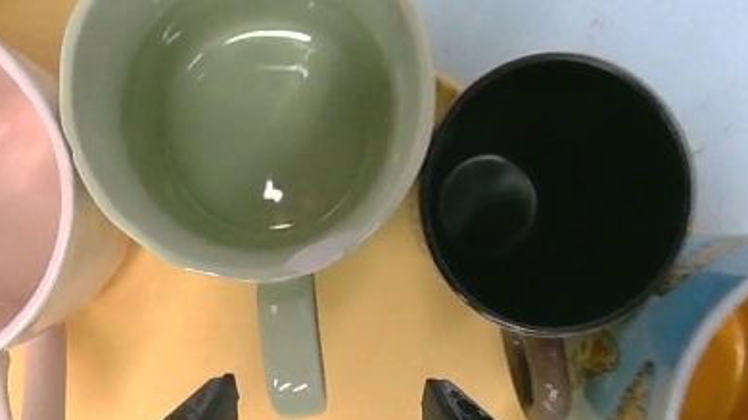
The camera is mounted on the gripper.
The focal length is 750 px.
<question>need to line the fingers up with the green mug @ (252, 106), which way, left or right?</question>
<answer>left</answer>
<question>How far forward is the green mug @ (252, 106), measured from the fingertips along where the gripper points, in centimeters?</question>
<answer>approximately 13 cm</answer>
